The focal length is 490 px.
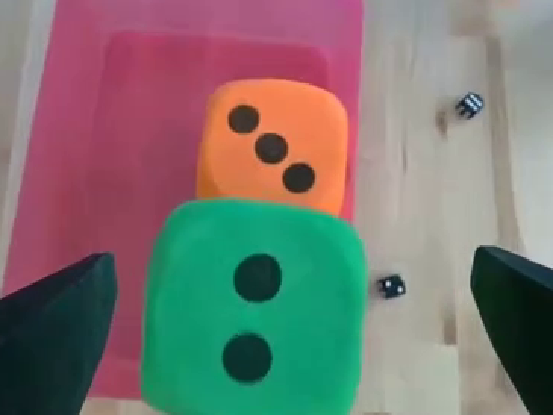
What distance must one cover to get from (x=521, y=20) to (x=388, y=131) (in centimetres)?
13.9

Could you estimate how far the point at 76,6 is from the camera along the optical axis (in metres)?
0.350

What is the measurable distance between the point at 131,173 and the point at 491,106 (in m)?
0.262

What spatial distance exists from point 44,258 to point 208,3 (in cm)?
21.7

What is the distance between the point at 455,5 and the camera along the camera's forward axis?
0.375 meters

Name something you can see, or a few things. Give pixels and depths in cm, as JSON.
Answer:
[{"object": "green die", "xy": [250, 314], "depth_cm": 17.2}]

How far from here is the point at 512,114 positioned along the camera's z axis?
0.362 meters

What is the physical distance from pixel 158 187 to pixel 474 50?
253mm

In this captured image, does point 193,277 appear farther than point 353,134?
No

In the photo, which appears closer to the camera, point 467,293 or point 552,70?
point 467,293

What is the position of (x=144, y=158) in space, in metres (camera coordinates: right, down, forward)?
(-0.092, -0.035, 0.342)

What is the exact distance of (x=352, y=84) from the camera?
0.359 metres

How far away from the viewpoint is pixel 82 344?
8.9 cm

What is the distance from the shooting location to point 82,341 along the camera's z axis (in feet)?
0.291

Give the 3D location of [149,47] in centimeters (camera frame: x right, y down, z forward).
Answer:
(-9.4, -11.7, 35.7)

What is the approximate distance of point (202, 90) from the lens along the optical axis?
1.157 feet

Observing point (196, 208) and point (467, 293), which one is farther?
point (467, 293)

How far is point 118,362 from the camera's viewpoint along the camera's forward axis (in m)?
0.315
